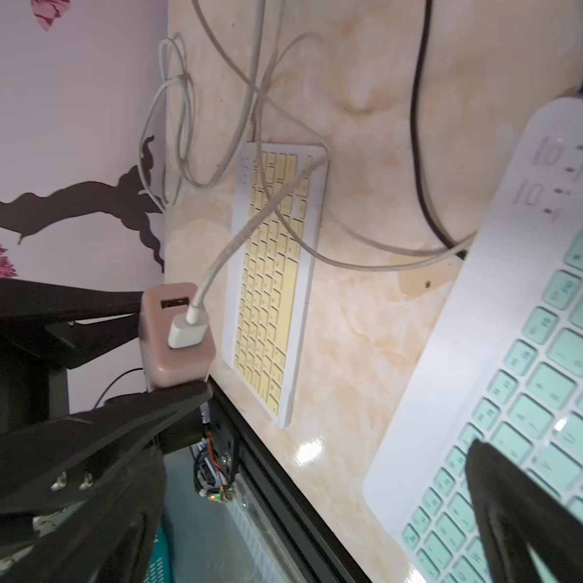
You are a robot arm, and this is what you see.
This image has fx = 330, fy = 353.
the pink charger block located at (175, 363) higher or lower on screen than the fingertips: Higher.
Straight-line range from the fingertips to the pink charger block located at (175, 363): 75 millimetres.
